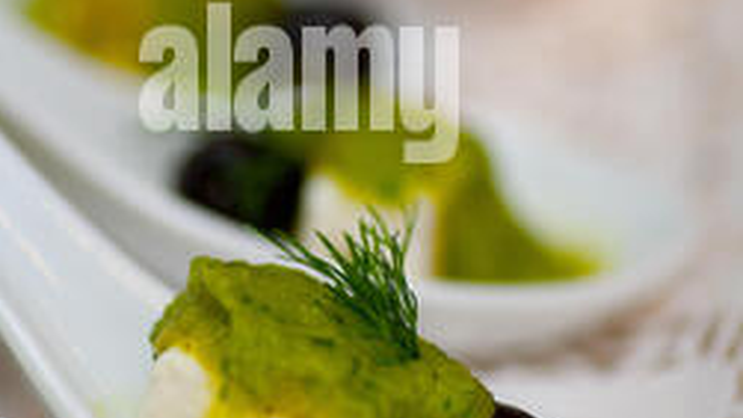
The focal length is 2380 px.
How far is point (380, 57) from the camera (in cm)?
36.3
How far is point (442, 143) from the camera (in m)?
0.302
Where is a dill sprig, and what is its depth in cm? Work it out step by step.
Position in the image: (365, 277)
Opposite edges: (315, 232), (418, 333)
Apparent size = sqrt((418 - 315)^2 + (333 - 232)^2) = 144 px
Physical size: about 1.5 cm
Distance = focal length * physical size / apparent size = 2380 * 1.5 / 144 = 24.8 cm
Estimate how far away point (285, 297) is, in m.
0.247
